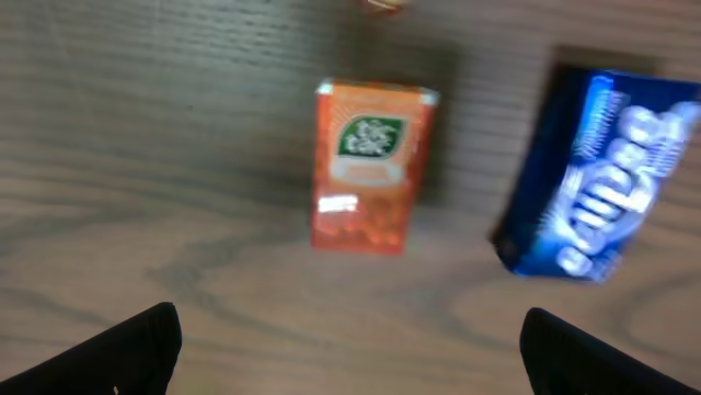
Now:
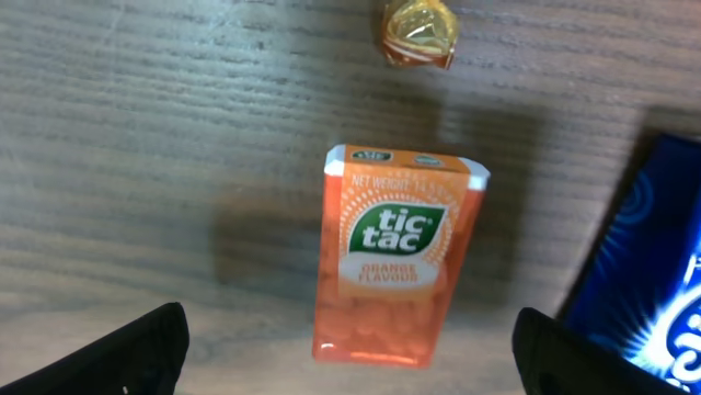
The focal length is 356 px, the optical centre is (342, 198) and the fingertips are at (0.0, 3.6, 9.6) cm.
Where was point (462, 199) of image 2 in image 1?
[419, 112]
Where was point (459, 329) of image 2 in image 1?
[423, 228]
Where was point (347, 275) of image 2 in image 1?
[336, 174]
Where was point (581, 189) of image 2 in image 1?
[510, 113]
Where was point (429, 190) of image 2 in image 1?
[394, 105]
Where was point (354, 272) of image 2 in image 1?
[341, 171]
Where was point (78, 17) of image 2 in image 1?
out of view
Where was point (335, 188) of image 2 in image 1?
[325, 104]
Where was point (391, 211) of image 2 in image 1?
[366, 121]
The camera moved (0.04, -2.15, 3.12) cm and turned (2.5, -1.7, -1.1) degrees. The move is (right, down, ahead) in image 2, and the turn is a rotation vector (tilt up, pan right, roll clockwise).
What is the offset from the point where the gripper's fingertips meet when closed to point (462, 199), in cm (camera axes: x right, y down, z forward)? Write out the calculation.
Match in image 1: (419, 112)
Lens distortion: small
Without the rotation = (419, 112) rotated by (-2.5, 1.7, 1.1) degrees = (431, 129)
Disparity in y = 129 - 199 = -70 px
Pixels from centre = 129 - 198 = -69 px
Depth = (focal length * move down - pixels from centre * move ahead) / disparity = (356 * (-2.15) - (-69) * 3.12) / (-70) = (-765.4 - (-215.28)) / (-70) = -550.12 / (-70) = 7.9 cm
Right of the camera = (x - centre x) * depth / focal length = (462 - 342) * 7.9 / 356 = 2.7 cm
Down from the camera = (y - centre y) * depth / focal length = (199 - 198) * 7.9 / 356 = 0.0 cm
From the fingertips = (right, down, depth) - fingertips = (2.7, 0.0, 7.9) - (0.0, 3.6, 9.6) = (2.7, -3.6, -1.7) cm
Is that point where the fingertips would close? no
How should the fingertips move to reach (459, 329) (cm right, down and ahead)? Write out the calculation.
Match in image 1: (423, 228)
Lens distortion: small
Without the rotation = (423, 228) rotated by (-2.5, 1.7, 1.1) degrees = (434, 246)
Disparity in y = 246 - 329 = -83 px
Pixels from centre = 246 - 198 = 48 px
Depth = (focal length * move down - pixels from centre * move ahead) / disparity = (356 * (-2.15) - 48 * 3.12) / (-83) = (-765.4 - 149.76) / (-83) = -915.16 / (-83) = 11.0 cm
Right of the camera = (x - centre x) * depth / focal length = (459 - 342) * 11.0 / 356 = 3.6 cm
Down from the camera = (y - centre y) * depth / focal length = (329 - 198) * 11.0 / 356 = 4.0 cm
From the fingertips = (right, down, depth) - fingertips = (3.6, 4.0, 11.0) - (0.0, 3.6, 9.6) = (3.6, 0.4, 1.4) cm
Is that point where the fingertips would close? maybe
